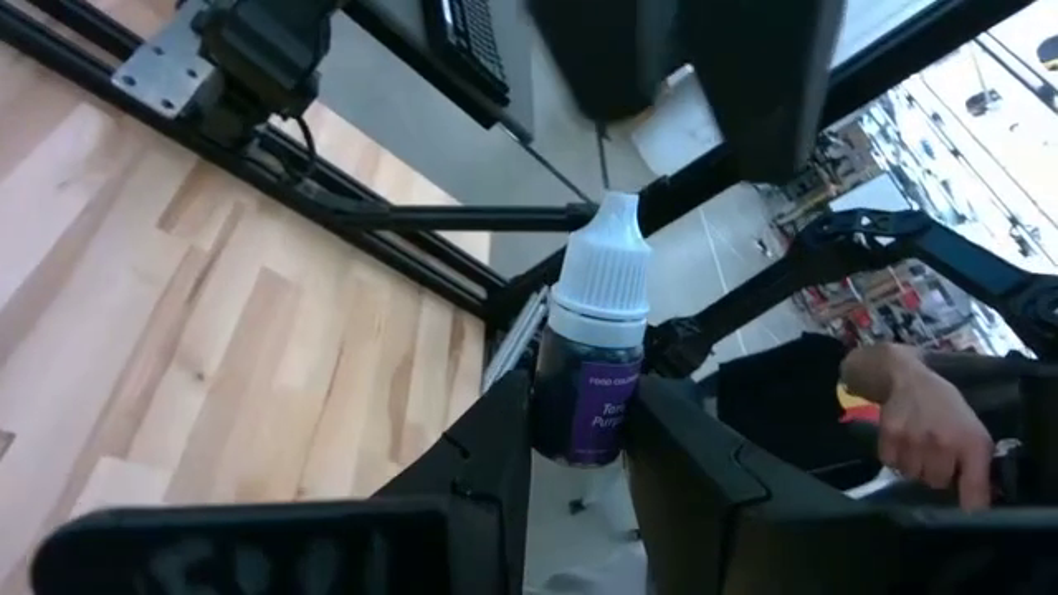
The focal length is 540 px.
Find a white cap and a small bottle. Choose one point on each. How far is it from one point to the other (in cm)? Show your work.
White cap: at (597, 316), depth ≈ 8.8 cm
Small bottle: at (589, 357), depth ≈ 8.9 cm
Offset in the image plane ≈ 0.7 cm
Depth offset = 8.9 - 8.8 = 0.1 cm
Distance = √(offset in the image plane² + depth offset²) = √(0.7² + 0.1²) = 0.7 cm
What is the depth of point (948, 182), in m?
3.87
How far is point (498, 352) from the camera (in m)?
0.66
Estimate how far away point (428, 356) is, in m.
0.60
